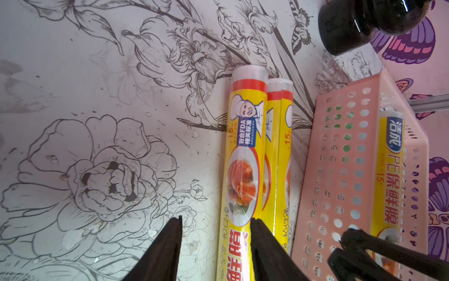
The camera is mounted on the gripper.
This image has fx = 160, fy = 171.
[request] how far is the hand from the pink basket at (339, 178) at the finger tips
Answer in cm. Roughly is fine.
[reply] roughly 19 centimetres
